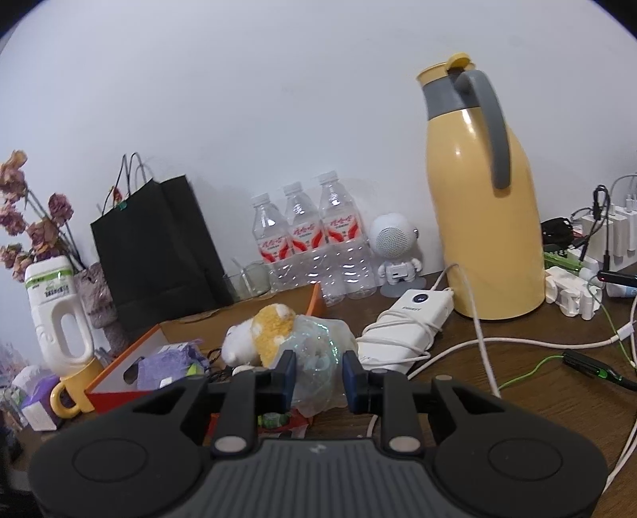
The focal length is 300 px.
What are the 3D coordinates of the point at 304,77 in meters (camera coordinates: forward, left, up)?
(0.433, 0.028, 0.374)

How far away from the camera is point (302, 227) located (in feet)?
1.58

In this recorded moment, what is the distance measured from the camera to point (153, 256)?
1.588 feet

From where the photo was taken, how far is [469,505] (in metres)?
0.04

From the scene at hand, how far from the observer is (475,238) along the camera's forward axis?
292 millimetres

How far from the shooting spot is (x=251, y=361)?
35.8 centimetres

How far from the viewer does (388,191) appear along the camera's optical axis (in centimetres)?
49.0

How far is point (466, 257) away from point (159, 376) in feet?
1.45

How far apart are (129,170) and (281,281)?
0.45m

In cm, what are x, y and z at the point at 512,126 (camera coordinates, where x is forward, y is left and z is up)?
(39.5, -34.8, 29.0)

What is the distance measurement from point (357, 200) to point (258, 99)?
26.6cm

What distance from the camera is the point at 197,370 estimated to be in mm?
338

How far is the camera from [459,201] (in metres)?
0.29

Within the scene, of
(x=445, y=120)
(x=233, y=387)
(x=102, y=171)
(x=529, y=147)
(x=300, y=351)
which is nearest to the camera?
(x=233, y=387)

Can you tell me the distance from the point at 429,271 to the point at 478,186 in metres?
0.27

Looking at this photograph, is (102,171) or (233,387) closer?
(233,387)

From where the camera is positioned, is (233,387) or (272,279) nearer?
(233,387)

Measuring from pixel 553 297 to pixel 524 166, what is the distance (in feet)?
0.54

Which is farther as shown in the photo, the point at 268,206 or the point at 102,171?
the point at 102,171

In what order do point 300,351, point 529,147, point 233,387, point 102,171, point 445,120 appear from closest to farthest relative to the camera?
1. point 233,387
2. point 300,351
3. point 445,120
4. point 529,147
5. point 102,171

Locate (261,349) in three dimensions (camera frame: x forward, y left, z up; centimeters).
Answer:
(33.3, 6.7, -7.2)

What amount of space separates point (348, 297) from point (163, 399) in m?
0.47

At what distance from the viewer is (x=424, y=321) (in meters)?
0.30
